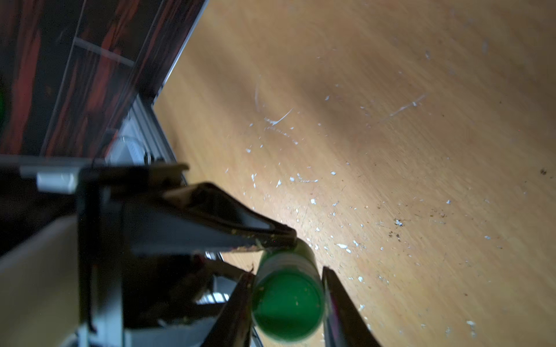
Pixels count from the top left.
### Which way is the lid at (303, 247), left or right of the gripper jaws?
right

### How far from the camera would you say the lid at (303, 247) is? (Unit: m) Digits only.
0.100

